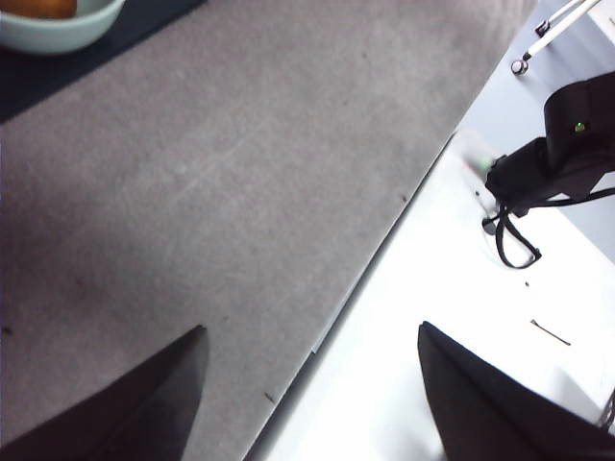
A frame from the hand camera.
- I'm trying to tell which is farther from the camera, the surface at (335,269) or the bowl at pixel (58,29). Tell me briefly.
- It's the surface at (335,269).
- Judging by depth only, is the surface at (377,170) nearer to the viewer than the surface at (257,303)? (yes/no)
- no
- How far does the camera sit from the surface at (370,431)? Tell me briefly.
- About 31.7 cm.
- Give the depth of the surface at (108,71) relative to the camera. Tell me briefly.
- 31.8 cm, roughly.
- What distance separates the surface at (91,296) from the camera? Tell me briefly.
- Somewhere near 26.3 cm.
- Find the distance between the surface at (274,399) and the camera. Tell me briefly.
- Estimated at 29.2 cm.
- In the actual world, the bowl at pixel (58,29) is how far from the surface at (257,303)? Tell me briefly.
- Looks like 20.9 cm.
